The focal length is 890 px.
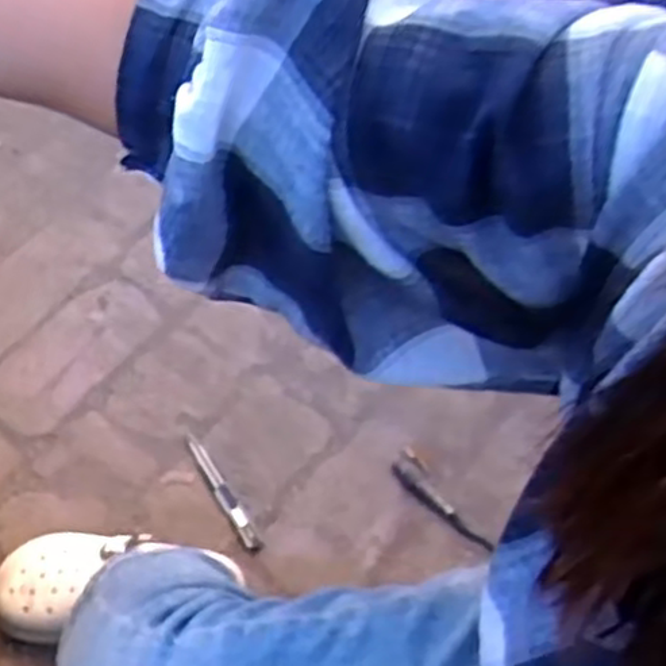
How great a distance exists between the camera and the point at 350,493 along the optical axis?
1.007 meters

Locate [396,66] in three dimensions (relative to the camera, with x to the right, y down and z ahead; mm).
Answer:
(21, -90, 299)

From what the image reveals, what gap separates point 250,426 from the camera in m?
1.021

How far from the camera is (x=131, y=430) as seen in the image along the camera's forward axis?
3.303 feet

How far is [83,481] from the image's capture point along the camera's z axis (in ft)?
3.171

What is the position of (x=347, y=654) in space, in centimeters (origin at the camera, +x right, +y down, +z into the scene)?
(0.6, 17.4, 50.0)

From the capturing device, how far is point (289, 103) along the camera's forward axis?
31.0 cm

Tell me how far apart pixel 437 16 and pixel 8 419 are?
835 millimetres

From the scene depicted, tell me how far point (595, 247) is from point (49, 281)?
914 mm

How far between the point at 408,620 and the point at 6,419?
631mm

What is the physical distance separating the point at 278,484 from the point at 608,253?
2.407 feet

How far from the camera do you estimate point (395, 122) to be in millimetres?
303

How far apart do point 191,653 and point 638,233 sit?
32.2 cm

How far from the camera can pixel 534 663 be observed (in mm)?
350

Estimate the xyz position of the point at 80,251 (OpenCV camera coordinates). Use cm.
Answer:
(-32.4, -10.4, 110.6)

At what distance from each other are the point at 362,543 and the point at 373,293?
646 millimetres

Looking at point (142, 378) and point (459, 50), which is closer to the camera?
point (459, 50)

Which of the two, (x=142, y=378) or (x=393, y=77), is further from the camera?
(x=142, y=378)

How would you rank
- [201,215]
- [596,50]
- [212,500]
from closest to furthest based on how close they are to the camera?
[596,50]
[201,215]
[212,500]

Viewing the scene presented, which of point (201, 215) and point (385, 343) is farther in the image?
point (385, 343)

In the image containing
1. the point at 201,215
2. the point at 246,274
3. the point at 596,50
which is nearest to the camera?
the point at 596,50

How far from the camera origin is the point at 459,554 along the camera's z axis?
99.5 cm

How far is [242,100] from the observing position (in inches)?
12.67
